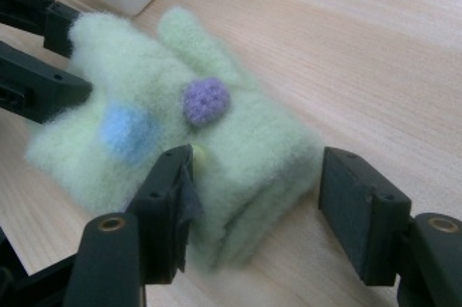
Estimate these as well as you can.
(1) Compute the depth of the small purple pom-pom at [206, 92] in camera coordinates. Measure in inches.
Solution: 3.7 in
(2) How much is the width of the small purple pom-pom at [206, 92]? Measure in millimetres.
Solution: 15 mm
